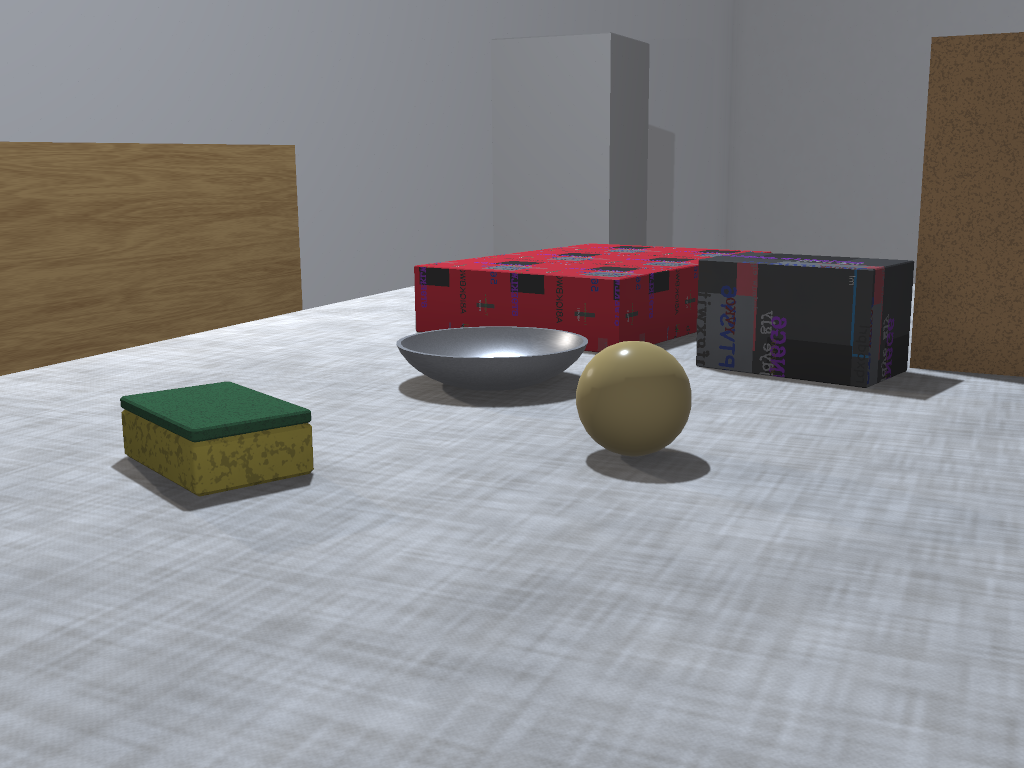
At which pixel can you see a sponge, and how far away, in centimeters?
[217, 436], 47.9 centimeters

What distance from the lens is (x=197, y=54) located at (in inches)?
140.85

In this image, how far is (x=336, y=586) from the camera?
0.378m

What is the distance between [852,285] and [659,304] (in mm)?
198

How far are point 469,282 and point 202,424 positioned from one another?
431 mm

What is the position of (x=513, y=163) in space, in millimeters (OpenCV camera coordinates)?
(5, -744, 3671)

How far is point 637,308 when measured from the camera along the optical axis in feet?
2.721

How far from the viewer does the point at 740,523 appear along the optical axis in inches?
17.28

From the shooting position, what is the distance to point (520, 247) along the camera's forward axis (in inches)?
146.41

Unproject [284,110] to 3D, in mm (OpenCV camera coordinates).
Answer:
(-792, -952, 3789)

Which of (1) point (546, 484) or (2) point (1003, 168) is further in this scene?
(2) point (1003, 168)

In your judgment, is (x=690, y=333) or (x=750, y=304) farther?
(x=690, y=333)

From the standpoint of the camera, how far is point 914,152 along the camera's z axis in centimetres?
438.4

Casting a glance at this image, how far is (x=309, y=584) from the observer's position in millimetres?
380

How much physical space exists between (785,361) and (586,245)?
42.3 centimetres

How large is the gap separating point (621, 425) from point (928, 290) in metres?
0.336

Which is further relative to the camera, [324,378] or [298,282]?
[298,282]

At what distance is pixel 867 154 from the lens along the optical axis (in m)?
4.559
